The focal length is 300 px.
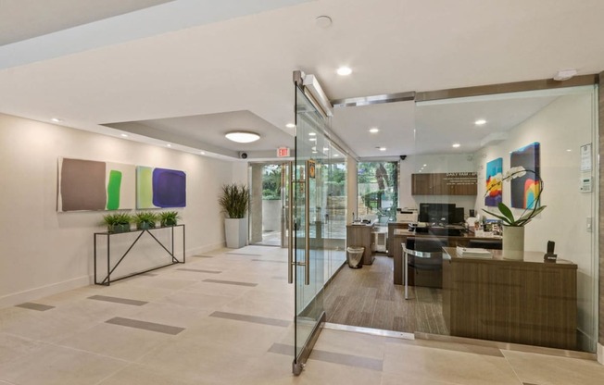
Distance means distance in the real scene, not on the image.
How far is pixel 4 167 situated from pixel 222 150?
14.0 ft

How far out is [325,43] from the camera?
6.84 feet

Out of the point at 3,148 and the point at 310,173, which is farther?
the point at 3,148

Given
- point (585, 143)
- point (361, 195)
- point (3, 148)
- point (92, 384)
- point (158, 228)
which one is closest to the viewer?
point (92, 384)

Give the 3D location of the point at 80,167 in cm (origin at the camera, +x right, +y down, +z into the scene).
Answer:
(-354, -41, 474)

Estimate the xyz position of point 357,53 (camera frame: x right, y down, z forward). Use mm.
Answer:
(412, -1043, 2221)

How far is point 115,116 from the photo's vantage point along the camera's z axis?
392 centimetres

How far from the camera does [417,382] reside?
2.30 meters

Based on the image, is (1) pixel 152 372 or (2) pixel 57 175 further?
(2) pixel 57 175

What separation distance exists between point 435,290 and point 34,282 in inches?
218

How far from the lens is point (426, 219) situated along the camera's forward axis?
5137 millimetres

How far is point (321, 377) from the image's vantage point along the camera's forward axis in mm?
2365

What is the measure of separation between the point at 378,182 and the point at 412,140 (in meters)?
2.92

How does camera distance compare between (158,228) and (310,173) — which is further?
(158,228)

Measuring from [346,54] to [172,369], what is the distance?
9.50 ft

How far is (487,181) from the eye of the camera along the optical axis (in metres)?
3.85

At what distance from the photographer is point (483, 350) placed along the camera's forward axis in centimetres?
279

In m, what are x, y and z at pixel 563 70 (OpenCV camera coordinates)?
(2.21, -1.03, 2.51)

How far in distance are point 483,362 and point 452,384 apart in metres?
0.53

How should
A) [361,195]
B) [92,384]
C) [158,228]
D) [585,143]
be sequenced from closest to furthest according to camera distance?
1. [92,384]
2. [585,143]
3. [158,228]
4. [361,195]

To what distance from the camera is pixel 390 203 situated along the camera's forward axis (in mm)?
8680

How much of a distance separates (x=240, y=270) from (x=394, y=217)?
490 centimetres

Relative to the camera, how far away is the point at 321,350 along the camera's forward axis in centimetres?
279
